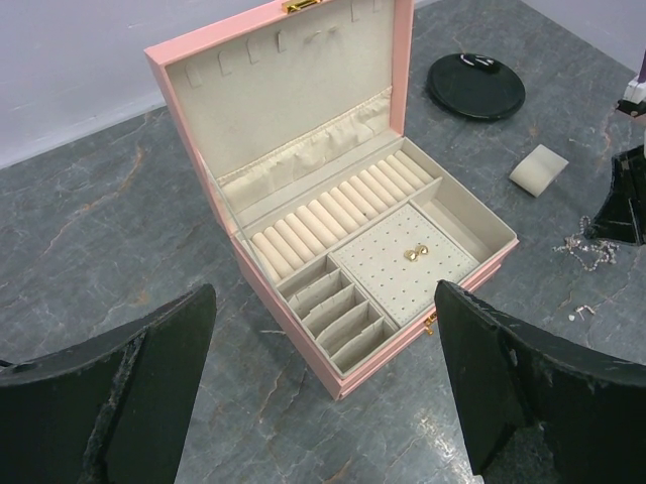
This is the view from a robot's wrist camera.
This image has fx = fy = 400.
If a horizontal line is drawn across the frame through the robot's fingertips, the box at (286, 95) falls above it.
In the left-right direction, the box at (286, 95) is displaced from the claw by 35 mm left.
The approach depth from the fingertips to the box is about 236 mm.
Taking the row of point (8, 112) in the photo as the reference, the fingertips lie below it.
